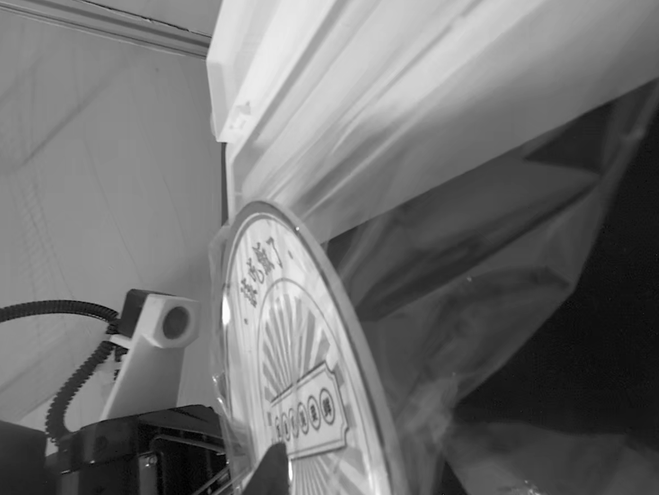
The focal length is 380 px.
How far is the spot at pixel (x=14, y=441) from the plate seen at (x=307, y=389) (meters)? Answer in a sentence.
The distance separating the spot at pixel (x=14, y=441) and the plate seen at (x=307, y=389) is roughly 0.213 metres.
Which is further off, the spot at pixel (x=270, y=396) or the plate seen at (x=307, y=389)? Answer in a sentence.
Between the spot at pixel (x=270, y=396) and the plate seen at (x=307, y=389), the greater distance from the camera belongs to the spot at pixel (x=270, y=396).
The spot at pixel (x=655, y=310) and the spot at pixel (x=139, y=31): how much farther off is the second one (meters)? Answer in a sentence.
Relative to the spot at pixel (x=655, y=310), the spot at pixel (x=139, y=31) is further back by 0.517 metres.
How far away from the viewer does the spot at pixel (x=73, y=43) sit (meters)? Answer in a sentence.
The spot at pixel (x=73, y=43) appears at a camera distance of 0.618 metres.
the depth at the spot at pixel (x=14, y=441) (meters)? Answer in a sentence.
The z-distance from the camera to the spot at pixel (x=14, y=441) is 0.225 metres.
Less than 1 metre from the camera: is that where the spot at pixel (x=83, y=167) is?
Yes.
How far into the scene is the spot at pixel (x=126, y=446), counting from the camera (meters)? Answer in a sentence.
From the viewpoint of this photo, the spot at pixel (x=126, y=446) is 0.206 metres away.
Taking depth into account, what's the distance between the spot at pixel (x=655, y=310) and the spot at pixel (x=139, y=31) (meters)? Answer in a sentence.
The spot at pixel (x=139, y=31) lies at a distance from the spot at pixel (x=655, y=310) of about 0.759 metres.
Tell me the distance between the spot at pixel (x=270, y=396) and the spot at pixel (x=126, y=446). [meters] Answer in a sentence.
Going straight from the spot at pixel (x=270, y=396) to the spot at pixel (x=126, y=446) covers 0.107 metres.
